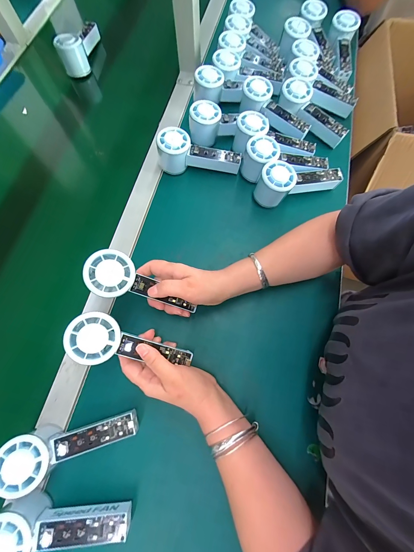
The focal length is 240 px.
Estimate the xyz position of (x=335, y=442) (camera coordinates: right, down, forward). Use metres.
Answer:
(0.120, 0.155, 0.224)

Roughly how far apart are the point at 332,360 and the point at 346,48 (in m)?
0.70

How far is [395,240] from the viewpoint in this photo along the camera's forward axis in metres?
0.24

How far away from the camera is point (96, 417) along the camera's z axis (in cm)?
33.0

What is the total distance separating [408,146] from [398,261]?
382mm

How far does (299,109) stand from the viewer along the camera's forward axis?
0.47m

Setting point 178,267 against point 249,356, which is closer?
point 178,267

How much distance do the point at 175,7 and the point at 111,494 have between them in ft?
2.58

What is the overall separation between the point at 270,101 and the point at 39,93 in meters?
0.67

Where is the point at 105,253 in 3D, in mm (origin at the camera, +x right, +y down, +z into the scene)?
(-122, -27, 290)

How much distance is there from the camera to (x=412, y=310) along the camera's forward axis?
201mm

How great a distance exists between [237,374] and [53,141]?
0.95 meters

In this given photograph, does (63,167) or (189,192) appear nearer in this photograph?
(189,192)

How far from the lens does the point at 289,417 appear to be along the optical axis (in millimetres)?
337

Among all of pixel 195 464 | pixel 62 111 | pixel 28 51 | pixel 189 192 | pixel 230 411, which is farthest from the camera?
pixel 62 111

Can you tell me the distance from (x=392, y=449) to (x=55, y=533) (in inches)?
13.89

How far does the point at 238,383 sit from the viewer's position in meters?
0.35

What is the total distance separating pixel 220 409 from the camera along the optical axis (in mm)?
284

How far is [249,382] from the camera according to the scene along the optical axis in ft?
1.16

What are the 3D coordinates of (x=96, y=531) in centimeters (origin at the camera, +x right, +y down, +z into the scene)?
(-12.4, 28.6, 26.9)

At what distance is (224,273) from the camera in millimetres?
336

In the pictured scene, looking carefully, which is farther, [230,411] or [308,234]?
[308,234]

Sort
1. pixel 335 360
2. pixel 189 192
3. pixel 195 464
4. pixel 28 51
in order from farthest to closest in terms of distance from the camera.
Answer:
pixel 28 51 → pixel 189 192 → pixel 195 464 → pixel 335 360
